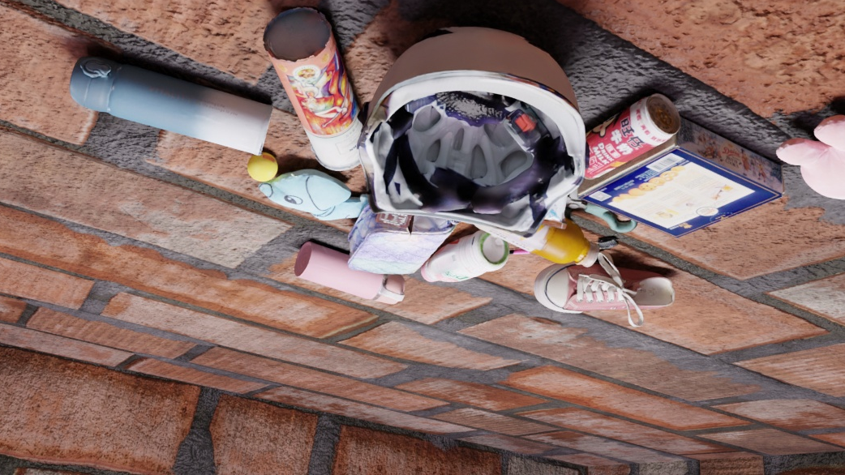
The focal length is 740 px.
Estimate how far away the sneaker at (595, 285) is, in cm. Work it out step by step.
Edge pixels: (537, 275), (673, 301)
Actual size across the view: about 22.6 cm
Apparent size = sqrt((673 - 537)^2 + (301 - 275)^2) = 138 px
Distance = focal length * actual size / apparent size = 740 * 22.6 / 138 = 121.2 cm
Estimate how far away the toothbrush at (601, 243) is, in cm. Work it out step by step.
Edge pixels: (509, 252), (619, 241)
Actual size across the view: about 17.8 cm
Apparent size = sqrt((619 - 509)^2 + (252 - 241)^2) = 111 px
Distance = focal length * actual size / apparent size = 740 * 17.8 / 111 = 118.7 cm
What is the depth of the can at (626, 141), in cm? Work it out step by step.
Edge pixels: (585, 171), (680, 120)
Actual size across the view: about 12.3 cm
Apparent size = sqrt((680 - 585)^2 + (171 - 120)^2) = 108 px
Distance = focal length * actual size / apparent size = 740 * 12.3 / 108 = 84.3 cm
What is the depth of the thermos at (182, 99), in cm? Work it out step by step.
Edge pixels: (71, 75), (267, 130)
Actual size across the view: about 24.0 cm
Apparent size = sqrt((267 - 71)^2 + (130 - 75)^2) = 204 px
Distance = focal length * actual size / apparent size = 740 * 24.0 / 204 = 87.1 cm
